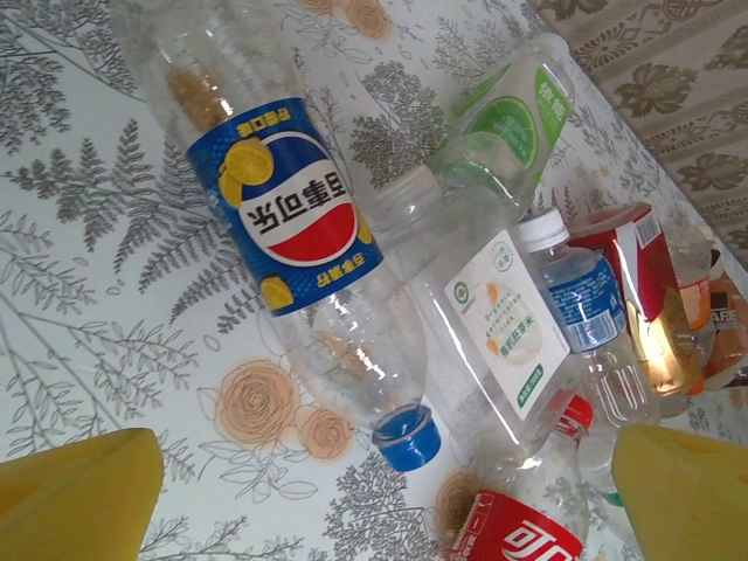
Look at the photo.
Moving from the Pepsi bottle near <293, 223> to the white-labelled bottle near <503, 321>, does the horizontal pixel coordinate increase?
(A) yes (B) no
A
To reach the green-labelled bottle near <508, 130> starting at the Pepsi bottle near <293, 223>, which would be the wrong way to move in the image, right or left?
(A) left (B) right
A
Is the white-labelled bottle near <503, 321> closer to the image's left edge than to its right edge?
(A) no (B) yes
A
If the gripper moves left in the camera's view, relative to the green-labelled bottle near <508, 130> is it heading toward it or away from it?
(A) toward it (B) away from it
B
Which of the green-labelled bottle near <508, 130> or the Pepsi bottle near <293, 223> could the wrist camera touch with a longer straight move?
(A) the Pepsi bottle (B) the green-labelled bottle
B
